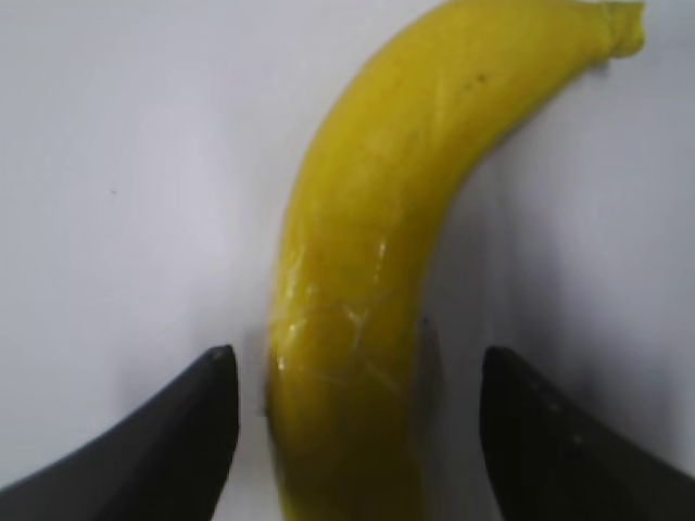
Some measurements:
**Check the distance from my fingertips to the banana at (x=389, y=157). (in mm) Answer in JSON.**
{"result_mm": 52}

